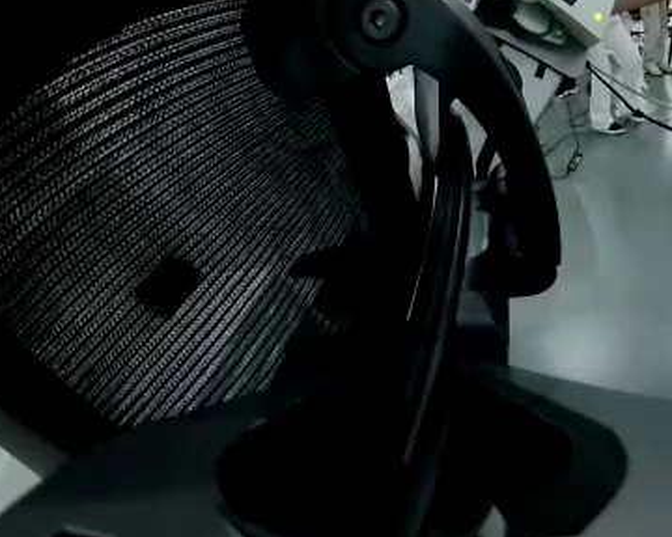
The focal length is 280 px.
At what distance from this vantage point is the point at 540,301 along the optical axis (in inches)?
37.69

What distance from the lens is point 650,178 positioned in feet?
2.688

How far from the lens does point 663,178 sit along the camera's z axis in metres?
0.762

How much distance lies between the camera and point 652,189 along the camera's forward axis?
791 mm

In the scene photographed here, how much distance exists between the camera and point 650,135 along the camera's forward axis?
35.57 inches
